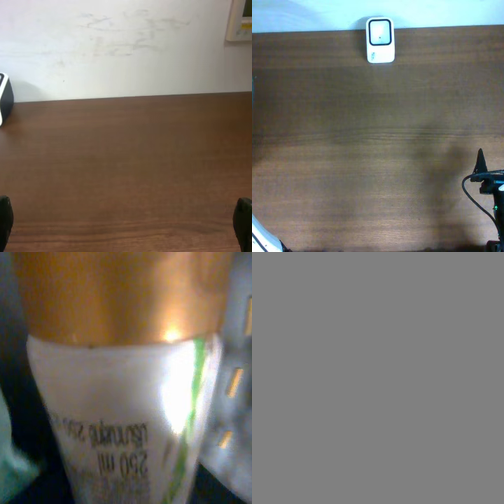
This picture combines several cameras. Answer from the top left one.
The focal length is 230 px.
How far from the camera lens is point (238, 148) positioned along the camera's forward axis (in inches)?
16.67

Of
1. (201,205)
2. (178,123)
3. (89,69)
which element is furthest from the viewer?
(89,69)

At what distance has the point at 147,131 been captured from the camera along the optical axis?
1.561 feet

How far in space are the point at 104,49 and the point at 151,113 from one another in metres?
0.20

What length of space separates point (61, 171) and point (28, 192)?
0.06 metres

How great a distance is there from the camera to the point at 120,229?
0.906ft

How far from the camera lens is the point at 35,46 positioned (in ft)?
1.79

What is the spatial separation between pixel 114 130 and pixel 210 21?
36.0 cm

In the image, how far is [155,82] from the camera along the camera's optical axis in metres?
0.63

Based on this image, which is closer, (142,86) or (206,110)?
(206,110)

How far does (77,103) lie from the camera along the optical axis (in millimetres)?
606

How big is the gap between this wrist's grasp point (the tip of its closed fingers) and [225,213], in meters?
0.25

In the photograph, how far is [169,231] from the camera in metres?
0.27

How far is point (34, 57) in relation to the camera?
559mm

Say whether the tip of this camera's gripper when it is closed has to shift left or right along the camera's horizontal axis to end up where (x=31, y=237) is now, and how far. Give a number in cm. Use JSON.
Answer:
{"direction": "left", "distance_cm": 11.0}

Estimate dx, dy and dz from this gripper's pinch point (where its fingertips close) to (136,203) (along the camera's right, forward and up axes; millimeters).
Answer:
(17, 216, -72)

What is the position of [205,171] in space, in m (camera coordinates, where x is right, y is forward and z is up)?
(0.128, 0.369, -0.073)

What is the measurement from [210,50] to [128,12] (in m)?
0.23

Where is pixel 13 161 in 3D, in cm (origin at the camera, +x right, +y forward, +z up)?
(-19.8, 39.5, -6.2)

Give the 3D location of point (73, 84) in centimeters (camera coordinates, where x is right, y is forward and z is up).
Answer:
(-14.0, 60.5, 11.2)

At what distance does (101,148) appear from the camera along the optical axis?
42.6 cm

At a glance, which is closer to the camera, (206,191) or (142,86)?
(206,191)

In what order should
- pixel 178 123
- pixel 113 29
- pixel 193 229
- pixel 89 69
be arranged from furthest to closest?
1. pixel 89 69
2. pixel 113 29
3. pixel 178 123
4. pixel 193 229

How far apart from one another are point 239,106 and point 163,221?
1.358 feet

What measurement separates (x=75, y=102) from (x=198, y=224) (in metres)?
0.44

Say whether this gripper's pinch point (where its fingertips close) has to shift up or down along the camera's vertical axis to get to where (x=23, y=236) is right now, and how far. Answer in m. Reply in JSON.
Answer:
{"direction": "down", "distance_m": 0.098}

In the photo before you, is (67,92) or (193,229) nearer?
(193,229)
